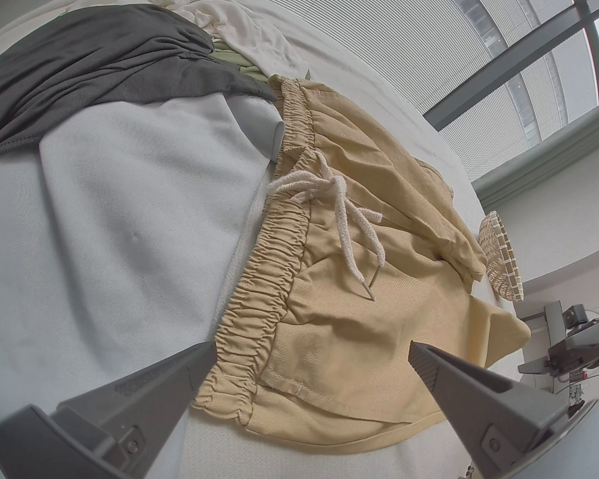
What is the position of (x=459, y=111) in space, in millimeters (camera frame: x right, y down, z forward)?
(984, -810, 935)

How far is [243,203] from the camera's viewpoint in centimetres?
13.5

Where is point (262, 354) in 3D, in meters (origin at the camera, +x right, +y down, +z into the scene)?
(-0.020, 0.059, 0.096)

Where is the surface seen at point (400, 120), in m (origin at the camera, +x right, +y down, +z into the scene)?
(0.278, -0.334, 0.484)

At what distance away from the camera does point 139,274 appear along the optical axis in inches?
3.13

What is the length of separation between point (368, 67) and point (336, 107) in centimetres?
83.4

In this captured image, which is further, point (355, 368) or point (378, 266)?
point (378, 266)

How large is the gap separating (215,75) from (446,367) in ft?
0.737

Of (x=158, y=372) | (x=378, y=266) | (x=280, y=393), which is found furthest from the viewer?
(x=378, y=266)

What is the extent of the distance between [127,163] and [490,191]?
2030mm

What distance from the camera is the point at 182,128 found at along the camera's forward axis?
0.114 meters

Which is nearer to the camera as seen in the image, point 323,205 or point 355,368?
point 355,368

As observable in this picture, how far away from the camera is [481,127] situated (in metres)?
0.982

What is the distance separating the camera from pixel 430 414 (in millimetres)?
147

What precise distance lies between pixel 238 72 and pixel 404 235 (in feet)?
0.718

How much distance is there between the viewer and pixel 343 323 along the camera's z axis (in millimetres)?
122

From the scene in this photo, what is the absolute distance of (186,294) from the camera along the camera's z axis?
93 mm

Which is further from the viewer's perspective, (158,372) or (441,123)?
(441,123)

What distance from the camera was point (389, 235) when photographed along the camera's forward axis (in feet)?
0.571

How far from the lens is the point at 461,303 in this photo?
26.5 cm

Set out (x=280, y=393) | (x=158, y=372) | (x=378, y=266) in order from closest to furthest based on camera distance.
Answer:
1. (x=158, y=372)
2. (x=280, y=393)
3. (x=378, y=266)

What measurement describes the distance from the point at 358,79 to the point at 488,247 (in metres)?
0.548

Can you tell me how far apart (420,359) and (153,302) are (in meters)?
0.125
